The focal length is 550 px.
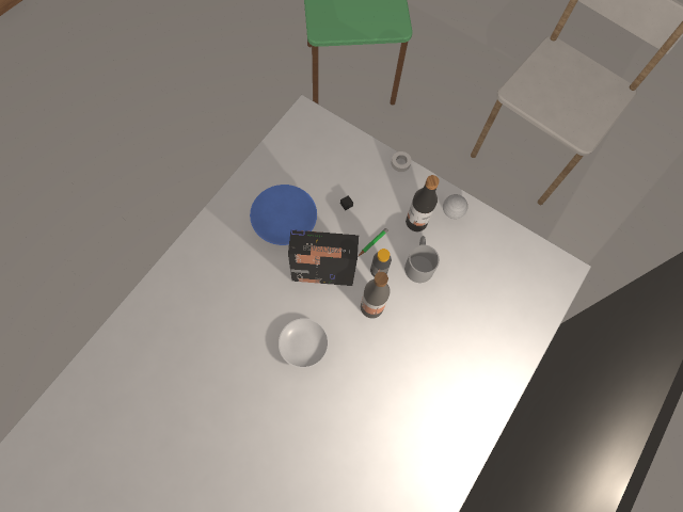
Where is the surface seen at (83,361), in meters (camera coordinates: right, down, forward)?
(-0.625, 0.255, 1.335)

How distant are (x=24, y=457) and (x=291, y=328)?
0.671 metres

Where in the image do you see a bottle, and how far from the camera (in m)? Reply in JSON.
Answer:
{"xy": [381, 261], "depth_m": 1.347}

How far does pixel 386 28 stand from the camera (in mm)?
2295

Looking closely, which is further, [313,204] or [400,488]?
[313,204]

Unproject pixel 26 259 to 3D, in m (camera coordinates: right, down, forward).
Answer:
(-1.350, 0.016, 2.357)

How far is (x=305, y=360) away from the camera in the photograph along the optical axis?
4.430 ft

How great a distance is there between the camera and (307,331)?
1377 millimetres

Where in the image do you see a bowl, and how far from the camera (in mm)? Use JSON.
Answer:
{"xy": [282, 213], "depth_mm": 1491}

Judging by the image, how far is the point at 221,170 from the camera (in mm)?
2547

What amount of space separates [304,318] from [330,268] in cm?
15.2

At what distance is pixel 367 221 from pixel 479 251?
31.1 centimetres

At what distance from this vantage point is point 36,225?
241.5 centimetres

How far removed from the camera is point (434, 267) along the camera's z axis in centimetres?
142.1

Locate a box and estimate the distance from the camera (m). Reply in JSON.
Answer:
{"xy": [322, 257], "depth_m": 1.250}

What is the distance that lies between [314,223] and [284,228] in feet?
0.287

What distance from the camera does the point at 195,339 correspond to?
1364mm

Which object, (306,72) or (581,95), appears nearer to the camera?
(581,95)

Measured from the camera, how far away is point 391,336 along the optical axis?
1.385 m
